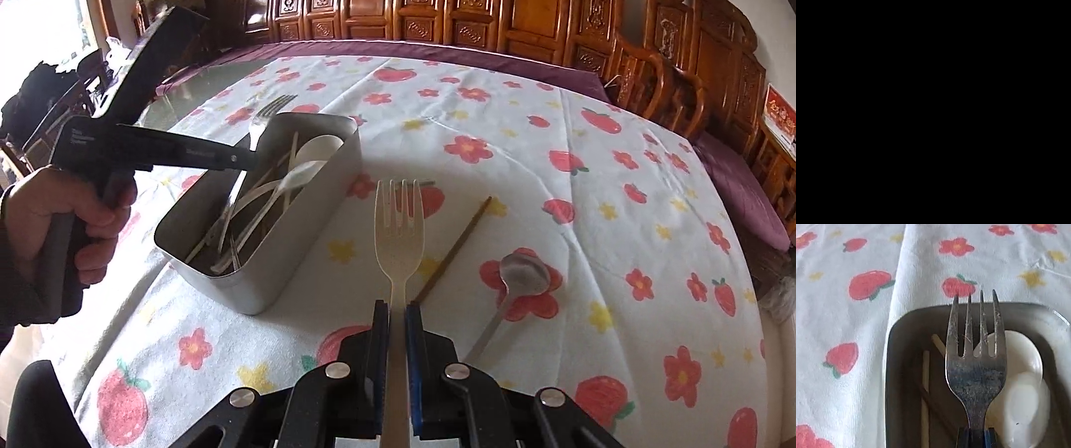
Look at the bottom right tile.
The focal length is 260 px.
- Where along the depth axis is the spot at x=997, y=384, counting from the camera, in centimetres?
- That's 12.1 cm.
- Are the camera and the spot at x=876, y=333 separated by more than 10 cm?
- yes
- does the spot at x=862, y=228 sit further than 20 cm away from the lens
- yes
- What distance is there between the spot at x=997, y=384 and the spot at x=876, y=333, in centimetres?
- The distance is about 14.6 cm.
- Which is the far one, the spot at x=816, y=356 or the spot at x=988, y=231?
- The spot at x=988, y=231 is the more distant one.
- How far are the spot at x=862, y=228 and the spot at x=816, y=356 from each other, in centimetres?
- About 23.5 cm.
